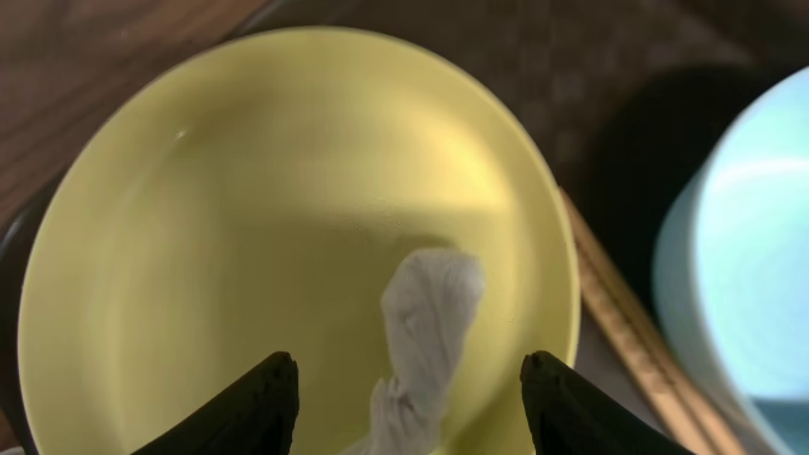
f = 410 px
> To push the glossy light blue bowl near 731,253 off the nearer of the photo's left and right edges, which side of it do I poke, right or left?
Left.
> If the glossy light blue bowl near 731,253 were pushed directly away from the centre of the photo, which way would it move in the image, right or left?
Right.
